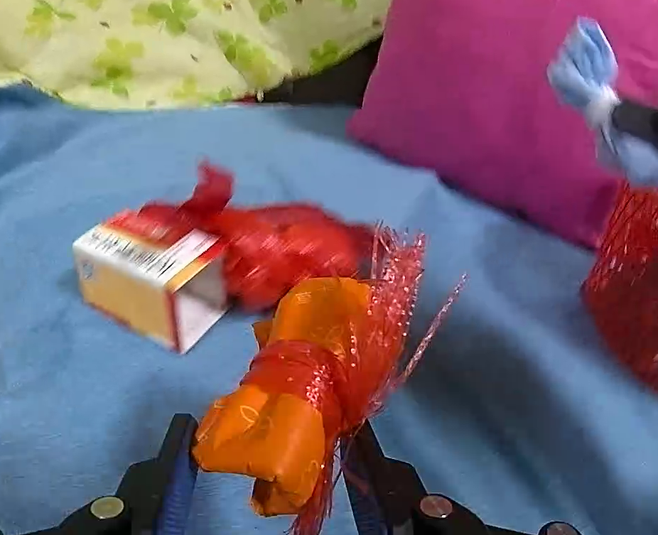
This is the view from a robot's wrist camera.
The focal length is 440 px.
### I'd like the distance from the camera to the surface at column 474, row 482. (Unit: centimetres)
~19.2cm.

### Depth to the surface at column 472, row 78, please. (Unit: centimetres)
~45.3cm.

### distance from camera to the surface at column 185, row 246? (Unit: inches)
~8.9in.

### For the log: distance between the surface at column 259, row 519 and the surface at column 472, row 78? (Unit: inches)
~18.9in.

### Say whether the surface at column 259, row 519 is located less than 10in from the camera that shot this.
Yes.

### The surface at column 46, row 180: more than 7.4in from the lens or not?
Yes.

